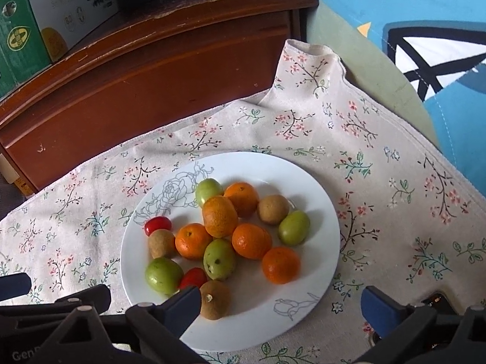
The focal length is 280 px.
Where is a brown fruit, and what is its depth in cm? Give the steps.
Location: (214, 300)
Opposite edges: (215, 280), (215, 320)
Apparent size = 320 - 280 = 40 px
True size ≈ 3.0 cm
Depth = focal length * true size / apparent size = 280 * 3.0 / 40 = 21.0 cm
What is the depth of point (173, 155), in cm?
30.4
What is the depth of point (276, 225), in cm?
24.0
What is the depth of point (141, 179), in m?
0.299
